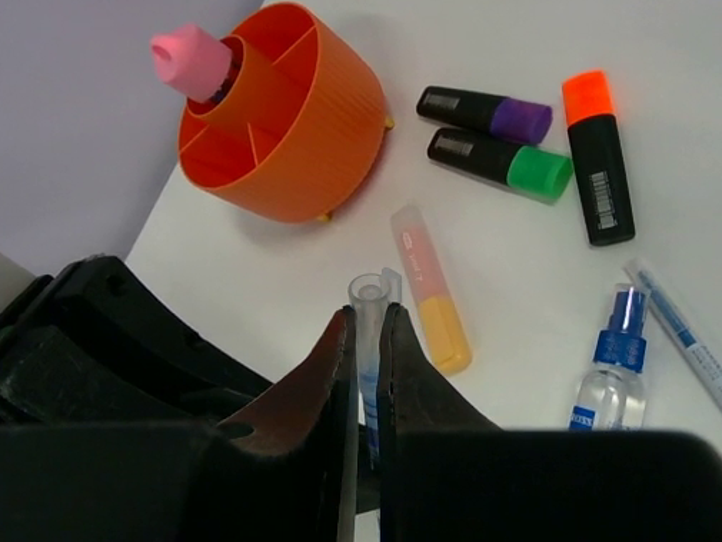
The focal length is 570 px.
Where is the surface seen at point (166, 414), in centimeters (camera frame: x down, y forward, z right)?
(4.4, 17.8, -5.9)

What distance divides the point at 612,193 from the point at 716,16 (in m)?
0.12

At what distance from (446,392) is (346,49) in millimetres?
347

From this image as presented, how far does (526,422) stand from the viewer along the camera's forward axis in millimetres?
301

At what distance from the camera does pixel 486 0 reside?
403 mm

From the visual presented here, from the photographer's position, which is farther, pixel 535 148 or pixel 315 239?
pixel 315 239

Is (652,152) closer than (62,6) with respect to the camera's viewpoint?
Yes

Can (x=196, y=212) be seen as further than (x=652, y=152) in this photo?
Yes

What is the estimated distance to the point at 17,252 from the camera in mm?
587

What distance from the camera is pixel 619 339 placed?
0.860 ft

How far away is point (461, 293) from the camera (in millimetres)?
349

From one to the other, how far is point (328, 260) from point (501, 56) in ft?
0.64

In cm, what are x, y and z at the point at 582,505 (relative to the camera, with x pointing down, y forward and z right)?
(1.3, 3.1, 1.2)

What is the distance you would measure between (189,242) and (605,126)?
1.327 ft

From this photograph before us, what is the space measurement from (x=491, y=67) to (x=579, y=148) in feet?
0.36

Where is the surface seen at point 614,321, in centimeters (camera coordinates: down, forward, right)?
(2.4, 26.9, 12.3)

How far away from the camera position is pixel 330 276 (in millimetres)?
426

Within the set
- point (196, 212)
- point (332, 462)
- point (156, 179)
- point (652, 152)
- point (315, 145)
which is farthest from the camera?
point (156, 179)

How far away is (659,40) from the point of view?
0.31 metres

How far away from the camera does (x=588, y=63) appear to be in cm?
33.6

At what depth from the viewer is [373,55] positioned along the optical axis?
467 millimetres

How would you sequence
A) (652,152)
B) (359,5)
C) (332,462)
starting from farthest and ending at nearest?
(359,5) > (652,152) > (332,462)

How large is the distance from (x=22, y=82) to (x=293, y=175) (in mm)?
327
